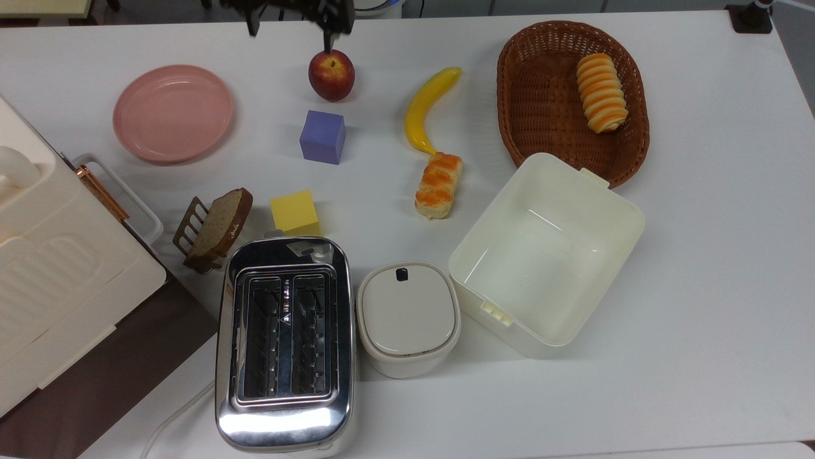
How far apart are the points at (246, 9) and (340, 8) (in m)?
0.12
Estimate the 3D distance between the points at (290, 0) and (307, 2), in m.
0.02
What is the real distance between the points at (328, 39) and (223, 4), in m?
0.12
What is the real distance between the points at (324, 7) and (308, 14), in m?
0.03
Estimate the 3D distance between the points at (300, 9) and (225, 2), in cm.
9.2
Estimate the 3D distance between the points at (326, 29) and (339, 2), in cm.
4.8
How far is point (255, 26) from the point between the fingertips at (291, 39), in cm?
4.5
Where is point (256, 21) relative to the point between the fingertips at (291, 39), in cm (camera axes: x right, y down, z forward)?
-3.9, -1.7, -1.4
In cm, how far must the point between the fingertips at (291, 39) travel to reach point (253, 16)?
5.0
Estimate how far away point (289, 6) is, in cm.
62.8
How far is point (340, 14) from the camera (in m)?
0.62
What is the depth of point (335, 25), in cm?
64.8
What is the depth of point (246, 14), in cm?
65.2
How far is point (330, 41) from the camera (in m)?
0.67
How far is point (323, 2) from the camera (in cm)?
63.9
